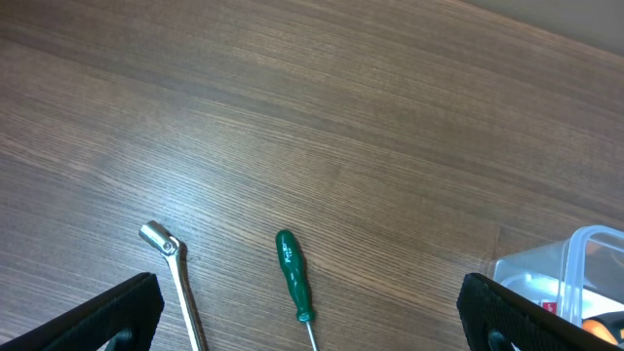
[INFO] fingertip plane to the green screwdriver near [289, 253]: 0.132m
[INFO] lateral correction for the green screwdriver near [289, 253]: left
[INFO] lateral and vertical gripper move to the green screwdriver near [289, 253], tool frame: left: 0.019m, down: 0.096m
